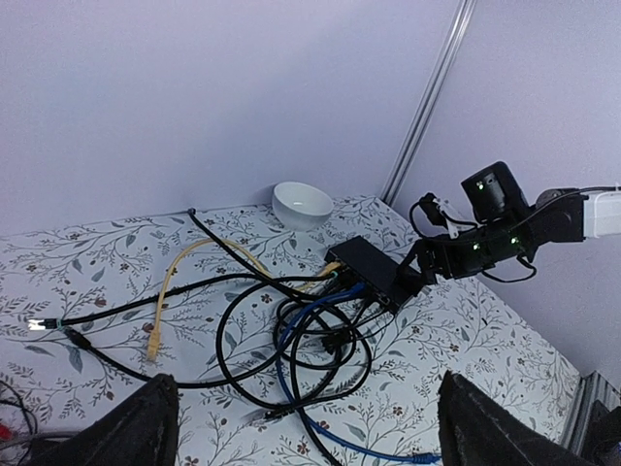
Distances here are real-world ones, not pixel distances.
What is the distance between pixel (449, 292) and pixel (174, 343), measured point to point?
514 millimeters.
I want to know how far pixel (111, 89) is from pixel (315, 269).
425 millimeters.
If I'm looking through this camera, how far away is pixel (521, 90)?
605 millimeters.
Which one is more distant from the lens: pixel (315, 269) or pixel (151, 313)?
Pixel (315, 269).
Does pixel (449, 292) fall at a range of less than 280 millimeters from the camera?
No.
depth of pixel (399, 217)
831 millimeters.
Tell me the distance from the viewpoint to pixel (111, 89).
372 millimeters.
